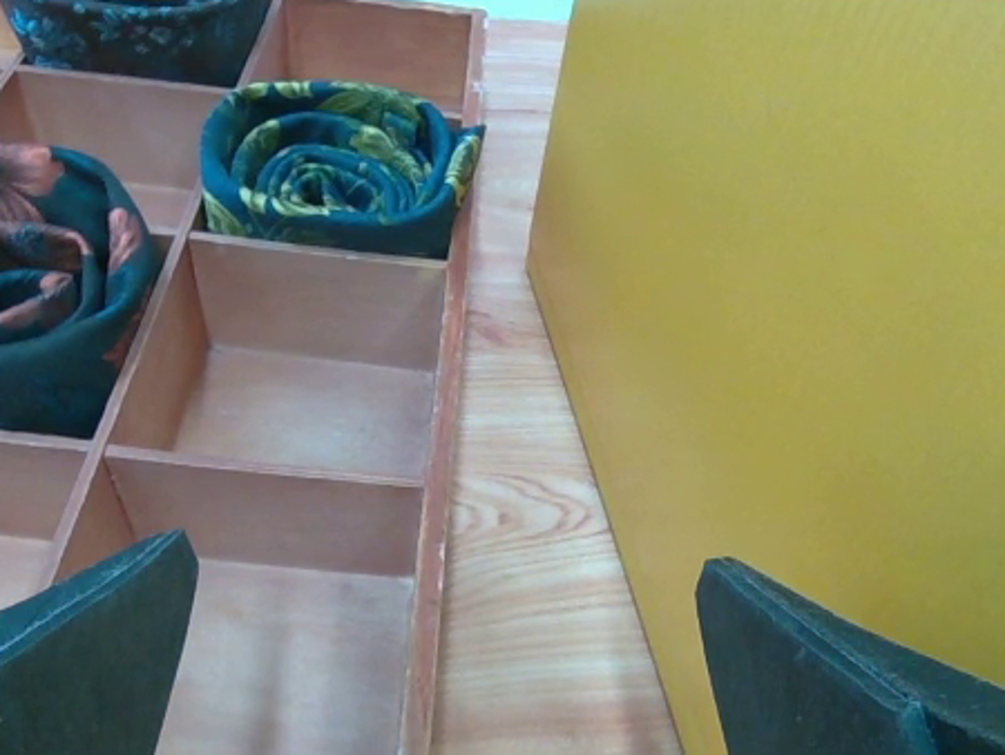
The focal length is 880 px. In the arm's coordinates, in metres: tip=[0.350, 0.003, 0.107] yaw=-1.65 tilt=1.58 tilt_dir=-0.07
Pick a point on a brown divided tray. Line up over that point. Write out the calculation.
Brown divided tray: at (280, 425)
Where the gripper would land: (431, 692)
Gap right in the image ≈ -0.052 m
Gap up in the image ≈ 0.108 m
Image right, in the arm's axes = (cos(yaw), sin(yaw)) = (cos(-1.65), sin(-1.65)) = (-0.079, -0.997)
Image up, in the arm's axes = (-sin(yaw), cos(yaw)) = (0.997, -0.079)
Move = gap right · image right + gap up · image up = -0.052 · (-0.079, -0.997) + 0.108 · (0.997, -0.079) = (0.112, 0.043) m
Goal = tip + move = (0.350, 0.003) + (0.112, 0.043) = (0.462, 0.046) m
Length of the move = √(0.112² + 0.043²) = 0.120 m
Lined up already (within 0.02 m)? 0.120 ≥ 0.02, so no
